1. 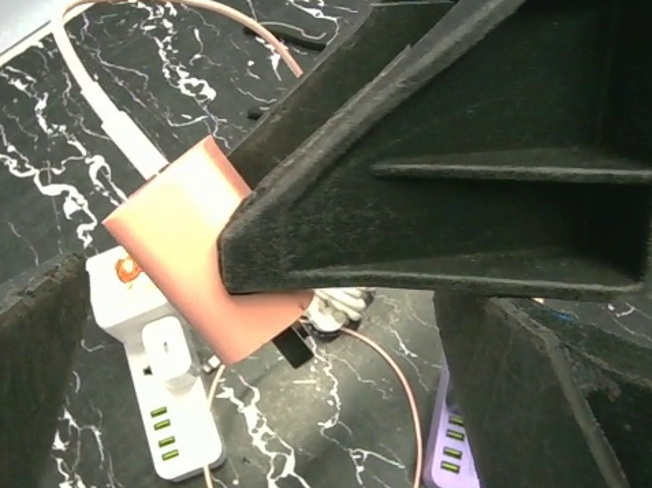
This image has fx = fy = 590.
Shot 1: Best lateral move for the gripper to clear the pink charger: right.
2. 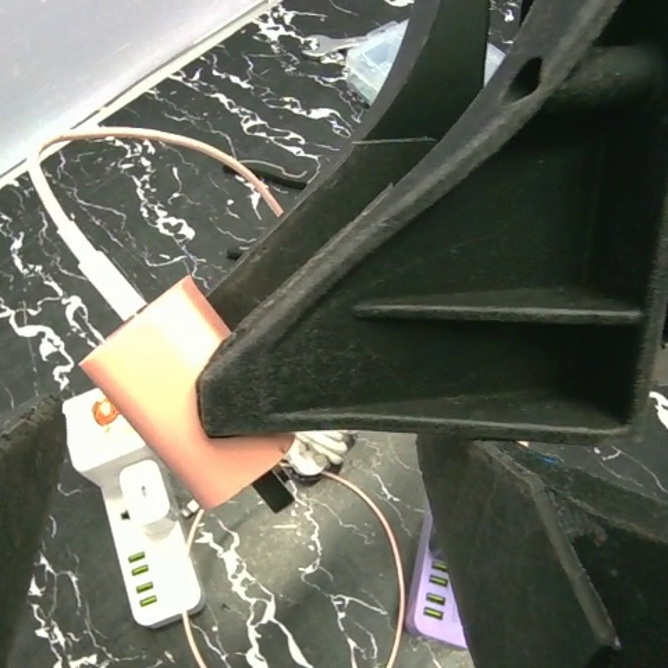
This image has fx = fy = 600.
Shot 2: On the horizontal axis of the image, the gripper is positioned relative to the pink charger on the right.
